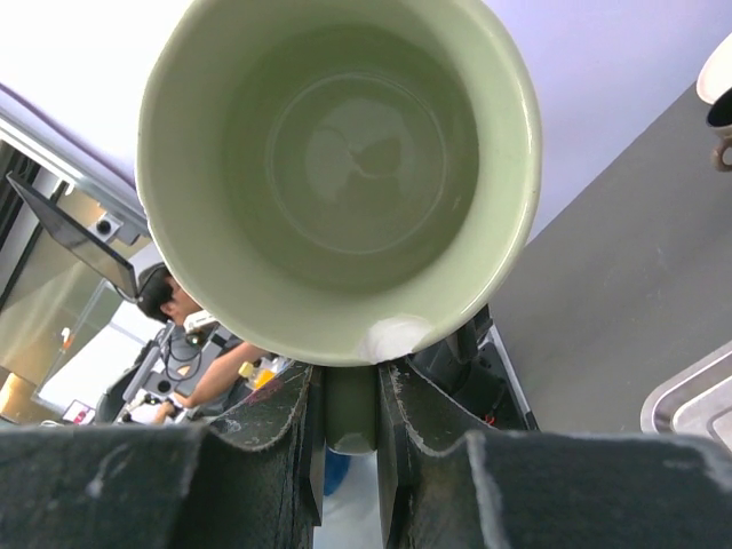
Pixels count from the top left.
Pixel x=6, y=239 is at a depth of 307 centimeters.
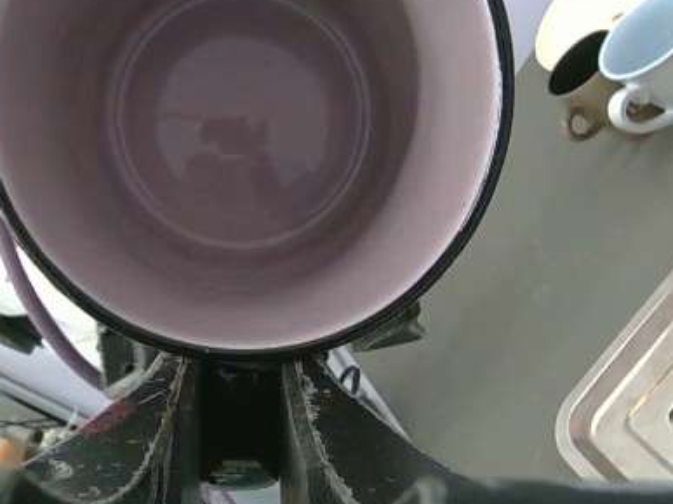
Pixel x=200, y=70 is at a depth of 16 centimeters.
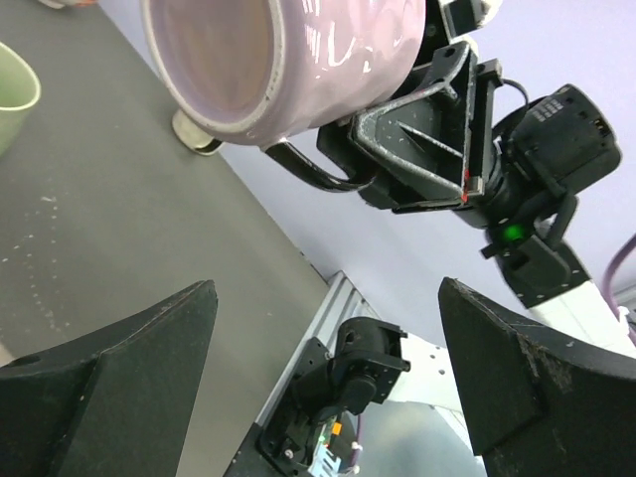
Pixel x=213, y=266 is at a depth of 51 centimeters.
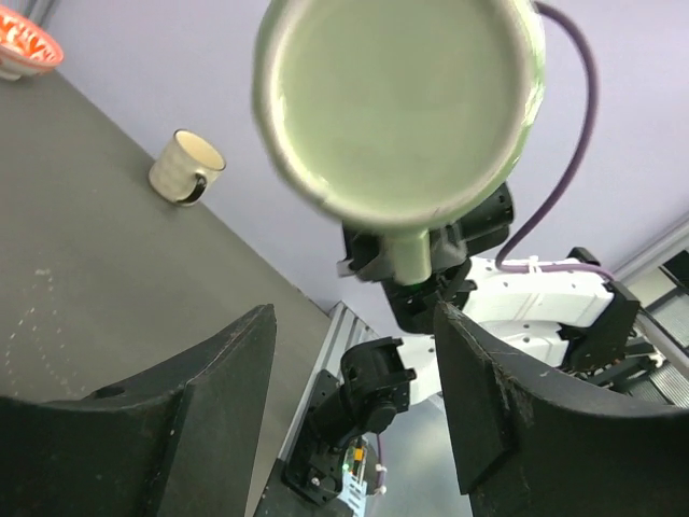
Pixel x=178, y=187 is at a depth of 63 centimeters.
